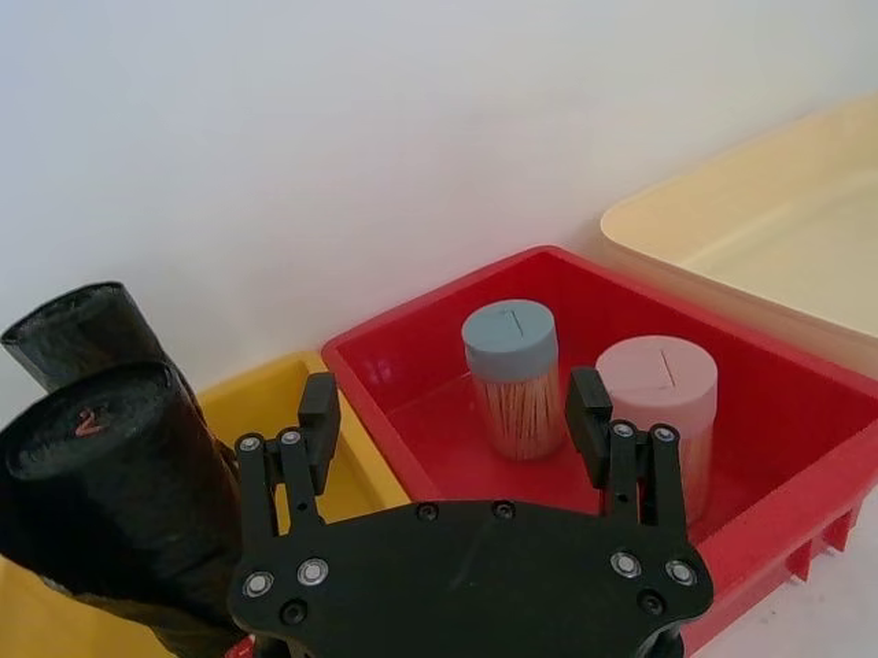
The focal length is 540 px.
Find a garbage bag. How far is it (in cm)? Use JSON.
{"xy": [121, 510], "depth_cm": 13.6}
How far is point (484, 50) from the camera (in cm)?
33.7
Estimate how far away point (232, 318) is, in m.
0.319
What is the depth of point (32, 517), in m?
0.132
